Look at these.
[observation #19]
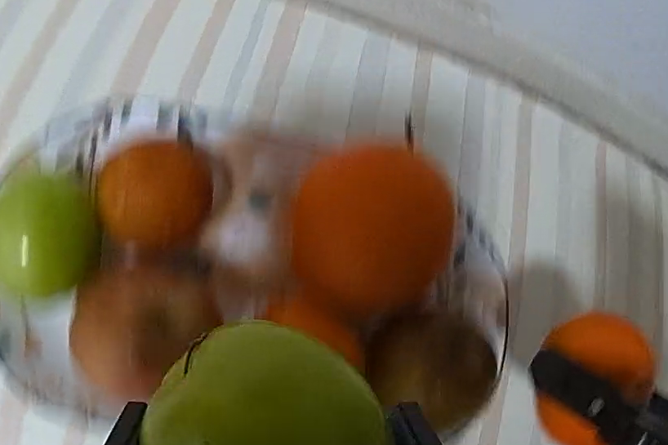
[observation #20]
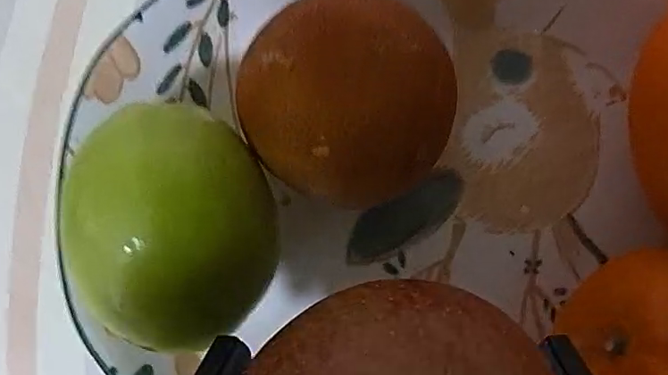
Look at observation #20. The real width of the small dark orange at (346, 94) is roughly 4.9 cm.
